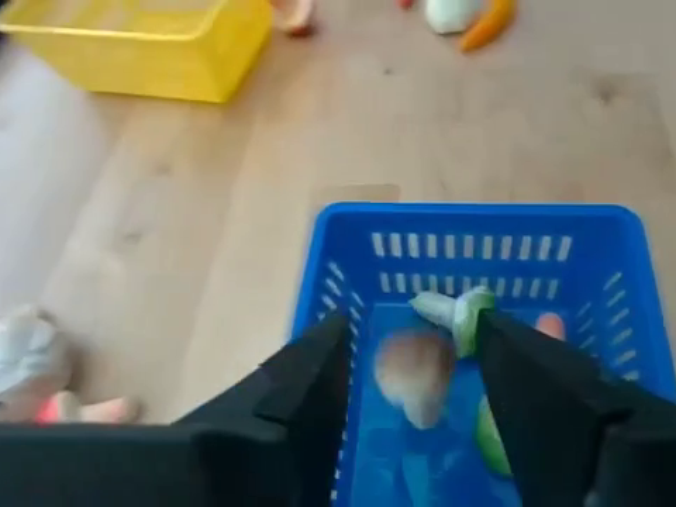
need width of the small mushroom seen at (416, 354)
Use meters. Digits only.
0.024
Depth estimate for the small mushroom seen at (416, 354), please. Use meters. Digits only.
0.146
